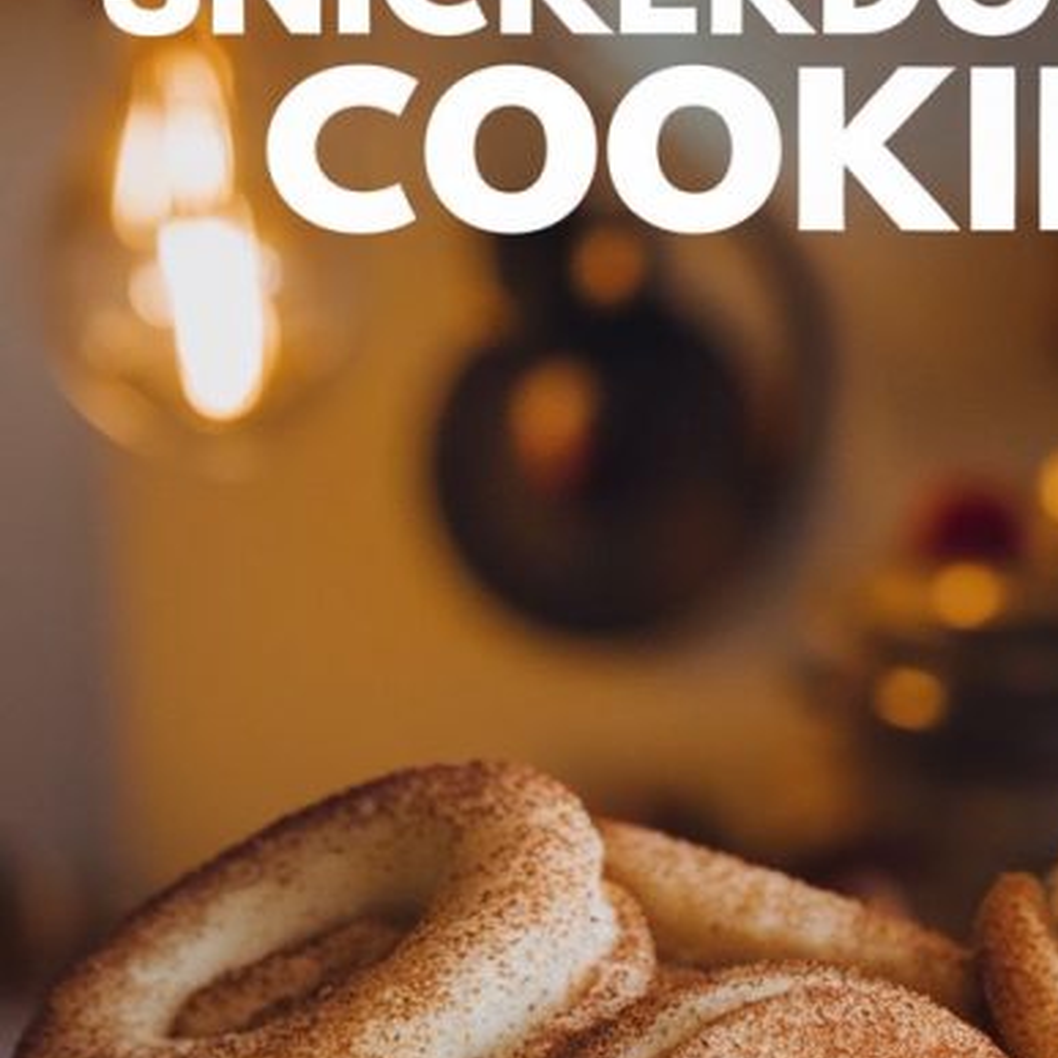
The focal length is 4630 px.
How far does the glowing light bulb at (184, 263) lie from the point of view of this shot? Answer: 114.7 centimetres
